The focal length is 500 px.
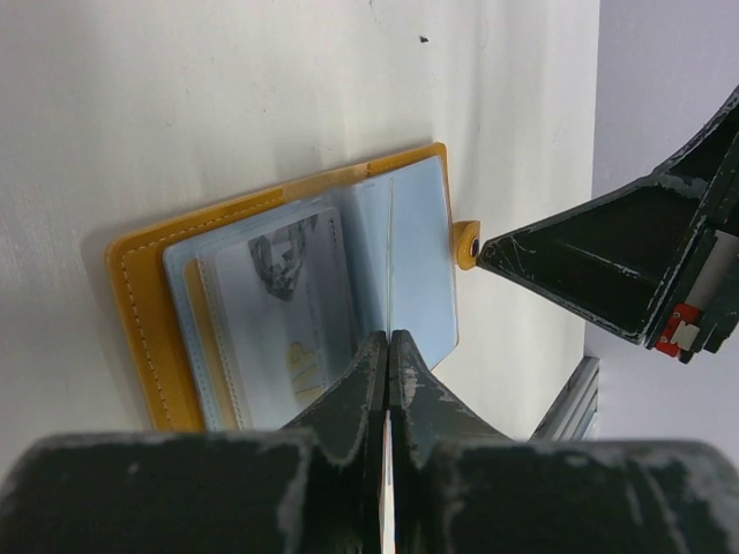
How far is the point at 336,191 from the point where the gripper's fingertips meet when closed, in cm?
5.9

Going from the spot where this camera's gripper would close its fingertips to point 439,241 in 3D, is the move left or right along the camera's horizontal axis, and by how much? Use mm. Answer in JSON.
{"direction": "right", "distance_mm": 27}

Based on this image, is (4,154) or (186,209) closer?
(4,154)

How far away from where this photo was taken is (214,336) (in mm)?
135

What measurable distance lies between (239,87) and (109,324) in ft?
0.24

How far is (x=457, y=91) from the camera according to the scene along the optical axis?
0.25 metres

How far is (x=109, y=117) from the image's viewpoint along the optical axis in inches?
4.52

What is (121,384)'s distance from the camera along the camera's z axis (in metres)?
0.12

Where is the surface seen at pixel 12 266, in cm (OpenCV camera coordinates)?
(-7.1, -0.2, 10.3)

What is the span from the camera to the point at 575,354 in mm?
514

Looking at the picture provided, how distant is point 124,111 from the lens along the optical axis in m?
0.12

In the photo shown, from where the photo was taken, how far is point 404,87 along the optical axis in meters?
0.21

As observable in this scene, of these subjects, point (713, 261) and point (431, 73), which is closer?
point (713, 261)

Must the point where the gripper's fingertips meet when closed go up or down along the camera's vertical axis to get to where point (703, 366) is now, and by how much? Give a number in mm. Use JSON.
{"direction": "down", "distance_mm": 85}

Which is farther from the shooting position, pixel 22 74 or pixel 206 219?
pixel 206 219

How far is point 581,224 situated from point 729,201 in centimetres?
5.3

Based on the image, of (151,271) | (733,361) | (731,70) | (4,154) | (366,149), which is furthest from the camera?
(733,361)

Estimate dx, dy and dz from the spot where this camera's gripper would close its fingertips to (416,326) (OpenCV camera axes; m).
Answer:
(0.015, 0.003, 0.071)

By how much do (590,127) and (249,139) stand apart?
418 millimetres

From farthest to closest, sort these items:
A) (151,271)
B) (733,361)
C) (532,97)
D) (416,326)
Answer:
1. (733,361)
2. (532,97)
3. (416,326)
4. (151,271)

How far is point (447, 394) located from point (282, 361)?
7.4 cm

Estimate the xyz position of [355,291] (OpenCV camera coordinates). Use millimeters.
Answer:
(-5, 5, 184)

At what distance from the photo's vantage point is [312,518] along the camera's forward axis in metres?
0.04

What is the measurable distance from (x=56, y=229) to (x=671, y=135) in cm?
56.8

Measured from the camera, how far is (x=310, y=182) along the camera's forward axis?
6.56 inches

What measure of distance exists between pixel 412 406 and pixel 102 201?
0.274ft

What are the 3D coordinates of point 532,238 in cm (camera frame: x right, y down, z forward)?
(7.2, -1.7, 21.6)
